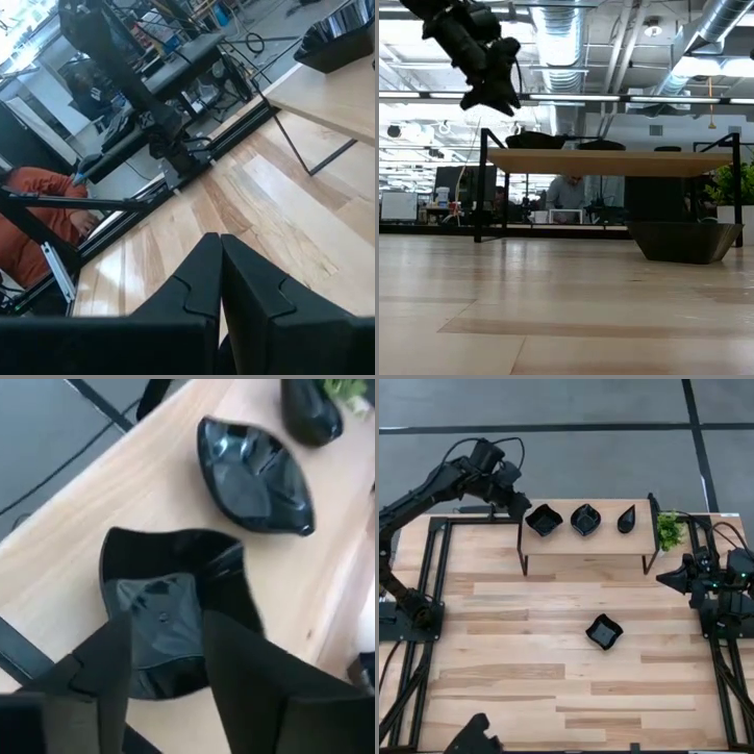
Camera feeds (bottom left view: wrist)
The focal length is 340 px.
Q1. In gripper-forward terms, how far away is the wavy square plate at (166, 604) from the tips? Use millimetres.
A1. About 80 mm.

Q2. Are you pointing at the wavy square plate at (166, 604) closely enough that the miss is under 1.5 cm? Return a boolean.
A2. False

